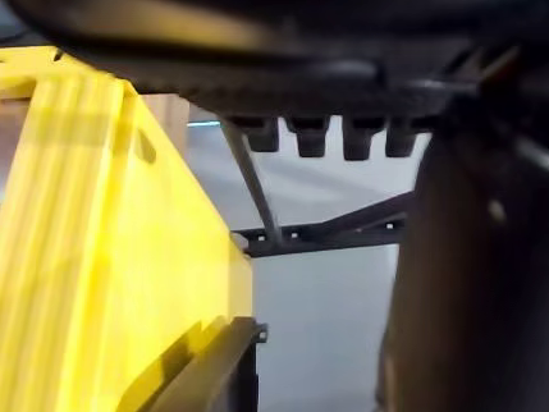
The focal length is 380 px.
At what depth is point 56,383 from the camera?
0.587 ft

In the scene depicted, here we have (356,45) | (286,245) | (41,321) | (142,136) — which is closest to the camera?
(356,45)

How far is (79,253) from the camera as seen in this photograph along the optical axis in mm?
199

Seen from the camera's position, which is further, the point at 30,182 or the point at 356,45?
the point at 30,182

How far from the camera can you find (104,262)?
0.678 ft

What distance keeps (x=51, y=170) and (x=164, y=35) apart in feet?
0.645

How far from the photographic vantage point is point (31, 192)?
0.213m

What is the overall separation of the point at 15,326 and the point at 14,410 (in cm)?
3.3

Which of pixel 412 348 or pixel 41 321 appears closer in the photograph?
pixel 412 348

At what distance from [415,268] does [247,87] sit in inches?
1.48

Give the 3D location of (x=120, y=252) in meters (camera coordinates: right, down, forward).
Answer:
(-0.078, 0.024, 0.216)

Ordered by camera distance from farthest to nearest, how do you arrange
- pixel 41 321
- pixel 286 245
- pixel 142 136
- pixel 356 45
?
pixel 286 245
pixel 142 136
pixel 41 321
pixel 356 45

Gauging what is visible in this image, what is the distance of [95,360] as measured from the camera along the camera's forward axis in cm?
19.3

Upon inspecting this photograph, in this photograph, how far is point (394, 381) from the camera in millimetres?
65

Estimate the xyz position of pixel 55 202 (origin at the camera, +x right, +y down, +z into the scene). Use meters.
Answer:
(-0.106, -0.002, 0.210)

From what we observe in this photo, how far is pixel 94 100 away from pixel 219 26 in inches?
8.35

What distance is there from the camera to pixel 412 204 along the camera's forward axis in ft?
0.203

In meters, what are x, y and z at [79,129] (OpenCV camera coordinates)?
(-0.103, -0.041, 0.225)

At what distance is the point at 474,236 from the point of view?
4.6 cm

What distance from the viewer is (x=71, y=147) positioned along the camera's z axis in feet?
0.727

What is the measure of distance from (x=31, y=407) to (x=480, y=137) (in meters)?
0.201

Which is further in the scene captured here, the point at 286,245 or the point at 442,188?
the point at 286,245

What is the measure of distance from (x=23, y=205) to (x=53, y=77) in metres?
0.079
